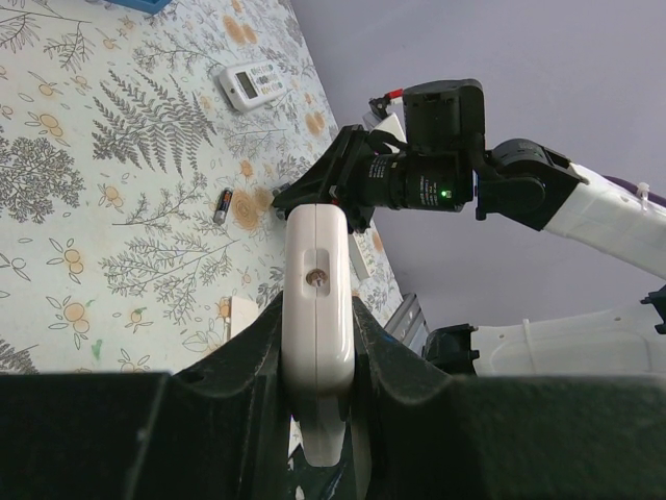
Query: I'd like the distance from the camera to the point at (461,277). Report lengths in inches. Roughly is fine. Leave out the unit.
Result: 31
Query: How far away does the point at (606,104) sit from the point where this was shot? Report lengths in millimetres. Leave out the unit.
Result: 627
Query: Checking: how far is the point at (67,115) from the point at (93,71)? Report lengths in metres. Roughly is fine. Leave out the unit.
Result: 0.05
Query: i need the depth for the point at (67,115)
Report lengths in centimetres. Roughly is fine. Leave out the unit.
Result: 29
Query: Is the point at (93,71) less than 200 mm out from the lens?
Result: no
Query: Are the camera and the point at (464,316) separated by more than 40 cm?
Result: yes
